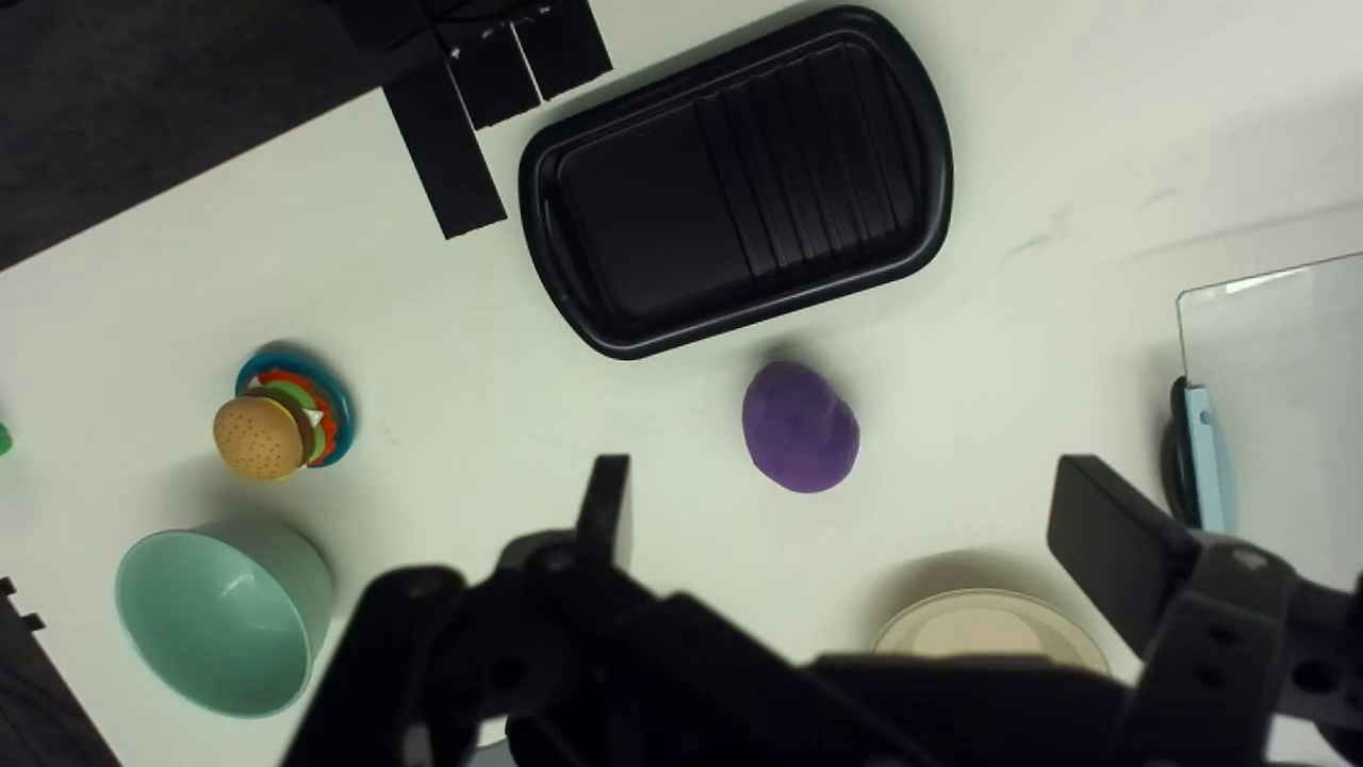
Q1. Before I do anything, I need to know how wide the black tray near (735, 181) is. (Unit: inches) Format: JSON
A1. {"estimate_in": 6.1}

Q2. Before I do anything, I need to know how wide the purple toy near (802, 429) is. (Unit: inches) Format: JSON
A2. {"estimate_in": 3.2}

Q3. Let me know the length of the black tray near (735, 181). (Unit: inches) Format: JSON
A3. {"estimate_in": 10.3}

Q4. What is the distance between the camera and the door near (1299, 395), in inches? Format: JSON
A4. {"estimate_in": 18.0}

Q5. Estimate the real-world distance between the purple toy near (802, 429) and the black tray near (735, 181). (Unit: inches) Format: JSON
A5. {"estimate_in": 6.2}

